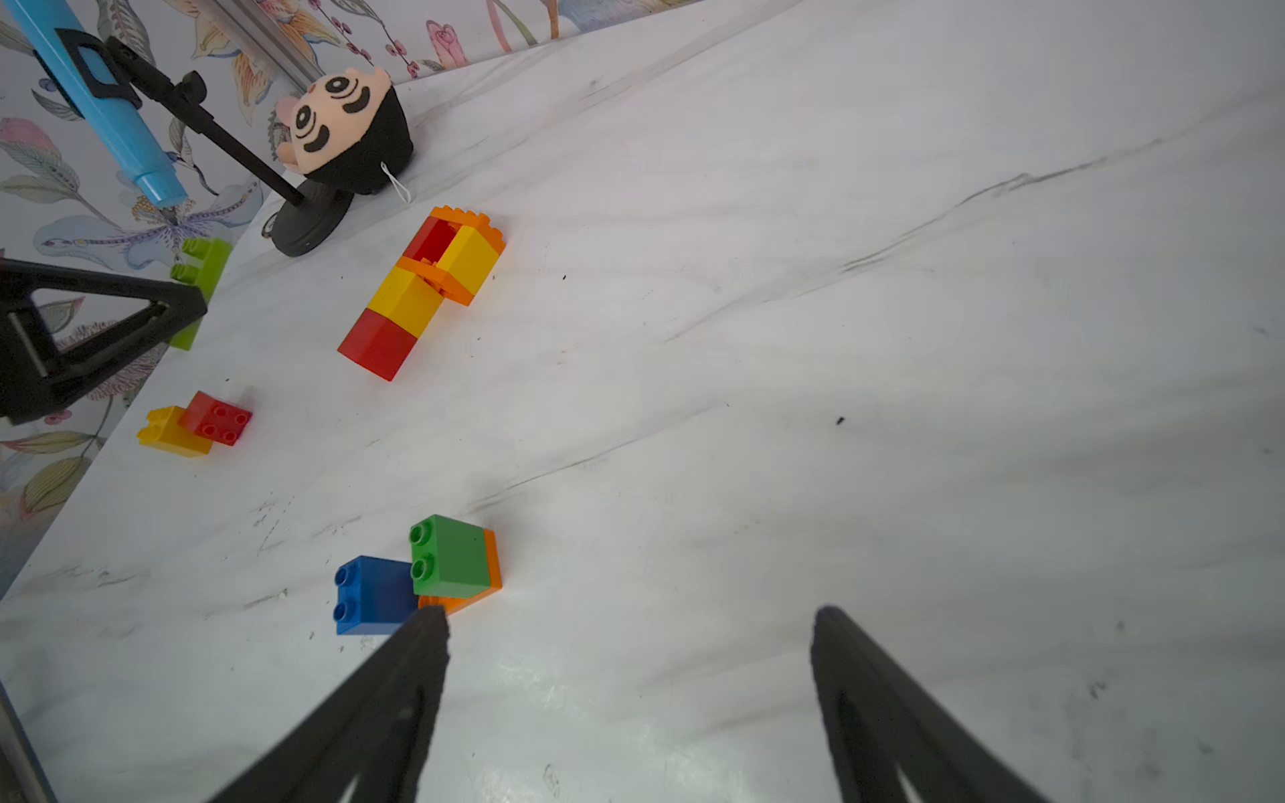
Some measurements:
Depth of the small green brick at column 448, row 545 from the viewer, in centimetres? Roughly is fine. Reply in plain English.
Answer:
In camera coordinates, the small green brick at column 448, row 545 has a depth of 23 centimetres.
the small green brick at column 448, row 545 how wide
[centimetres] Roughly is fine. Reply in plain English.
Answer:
A gripper closing on the small green brick at column 448, row 545 needs an opening of about 4 centimetres.
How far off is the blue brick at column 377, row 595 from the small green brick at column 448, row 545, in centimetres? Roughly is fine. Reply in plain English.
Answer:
Taking depth into account, the small green brick at column 448, row 545 and the blue brick at column 377, row 595 are 5 centimetres apart.
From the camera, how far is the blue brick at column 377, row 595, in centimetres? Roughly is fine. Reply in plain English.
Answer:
The z-distance from the camera to the blue brick at column 377, row 595 is 23 centimetres.
